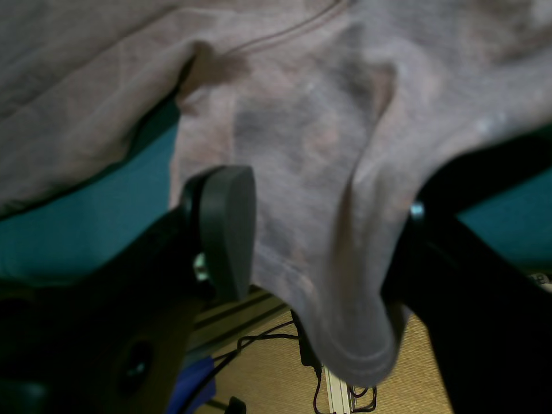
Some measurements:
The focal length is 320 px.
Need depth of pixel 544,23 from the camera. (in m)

0.081 meters.

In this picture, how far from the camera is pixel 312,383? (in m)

0.936 meters.

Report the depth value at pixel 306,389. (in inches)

37.2 inches.

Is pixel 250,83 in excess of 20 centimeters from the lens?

No.

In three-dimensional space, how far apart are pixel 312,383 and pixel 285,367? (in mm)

95 millimeters.

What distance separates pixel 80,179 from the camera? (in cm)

18.7 centimeters.

